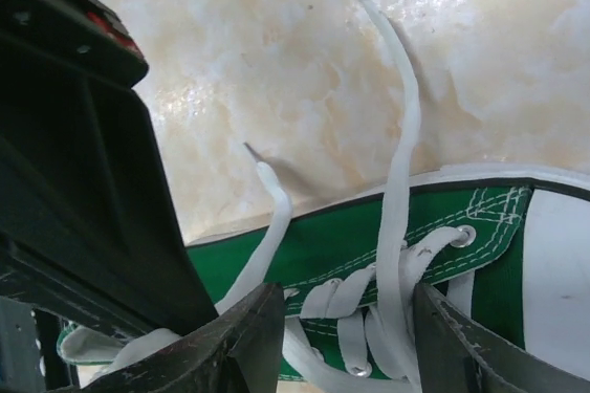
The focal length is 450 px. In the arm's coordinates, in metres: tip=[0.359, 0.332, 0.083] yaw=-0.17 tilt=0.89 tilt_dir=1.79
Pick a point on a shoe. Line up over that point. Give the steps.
Shoe: at (570, 264)
Where the gripper would land: (355, 289)
Gap right in the picture ≈ 0.067 m
Gap up in the picture ≈ 0.011 m
Picture right, in the arm's axes = (cos(yaw), sin(yaw)) = (cos(-0.17), sin(-0.17)) = (0.986, -0.169)
Picture up, in the arm's axes = (-sin(yaw), cos(yaw)) = (0.169, 0.986)
Move = gap right * picture right + gap up * picture up = 0.067 * (0.986, -0.169) + 0.011 * (0.169, 0.986) = (0.068, 0.000) m
Goal = tip + move = (0.359, 0.332) + (0.068, 0.000) = (0.427, 0.332) m
Distance to move = sqrt(0.068^2 + 0.000^2) = 0.068 m
Lined up before moving (within 0.02 m)? 0.068 >= 0.02, so no
